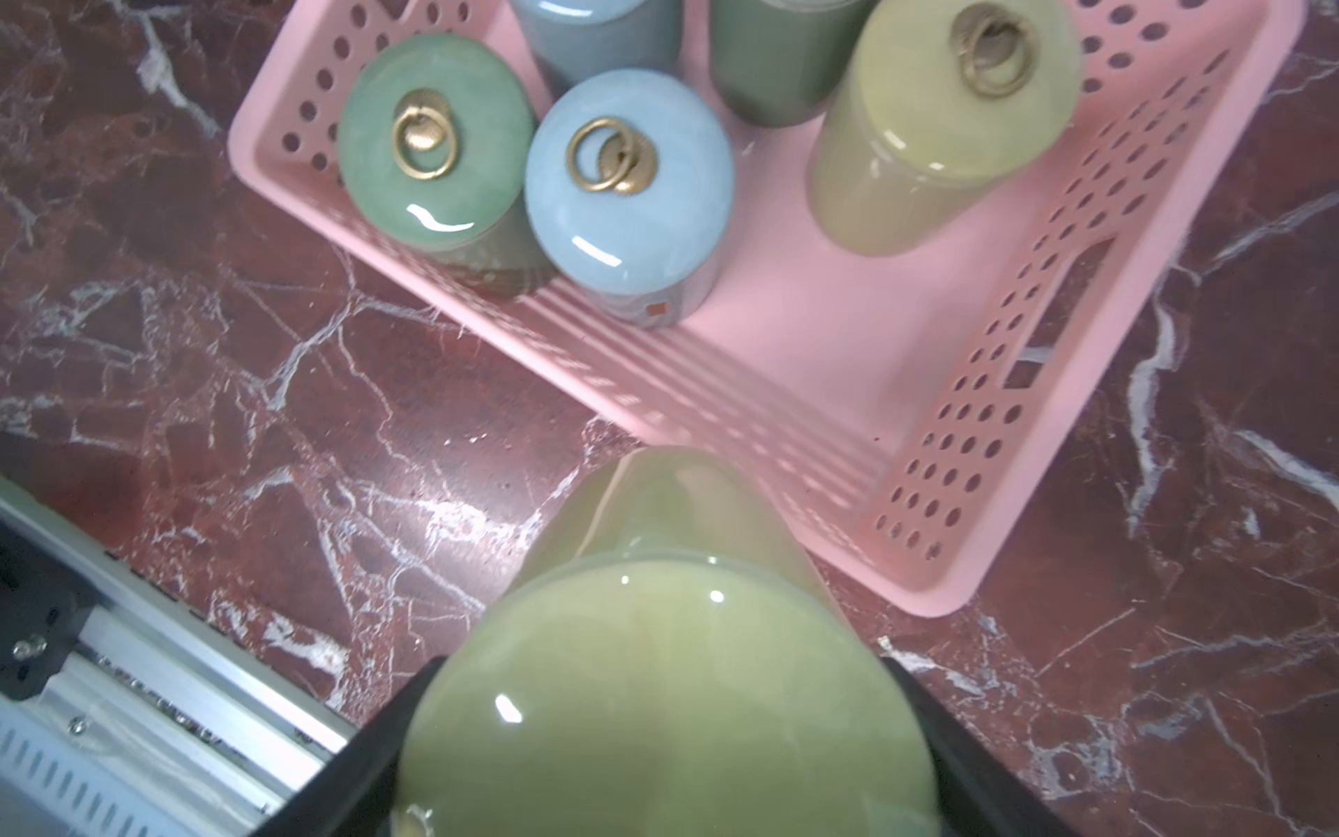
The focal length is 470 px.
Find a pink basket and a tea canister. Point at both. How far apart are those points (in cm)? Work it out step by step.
Pink basket: at (890, 385), depth ≈ 25.4 cm
Tea canister: at (630, 169), depth ≈ 16.6 cm
Gap across the image ≈ 15.1 cm
Depth gap = 25.4 - 16.6 = 8.8 cm
Straight-line distance = sqrt(gap across the image^2 + depth gap^2) = sqrt(15.1^2 + 8.8^2) = 17.5 cm
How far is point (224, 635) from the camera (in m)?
0.281
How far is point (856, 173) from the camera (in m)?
0.199
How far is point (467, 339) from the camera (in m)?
0.273
